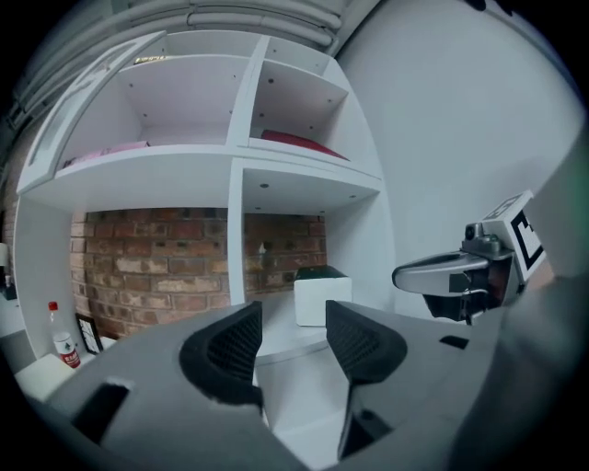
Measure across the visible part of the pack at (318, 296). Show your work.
True size ~ 8.3 cm
Edge pixels: (294, 296), (352, 296)
Apparent size = 352 - 294 = 58 px
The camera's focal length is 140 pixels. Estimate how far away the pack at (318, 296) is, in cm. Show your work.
Distance = focal length * true size / apparent size = 140 * 8.3 / 58 = 20.0 cm
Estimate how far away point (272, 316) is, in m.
0.24
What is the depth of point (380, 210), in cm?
25.2
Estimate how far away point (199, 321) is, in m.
0.06
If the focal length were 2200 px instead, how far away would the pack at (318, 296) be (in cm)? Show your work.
Distance = focal length * true size / apparent size = 2200 * 8.3 / 58 = 314.8 cm
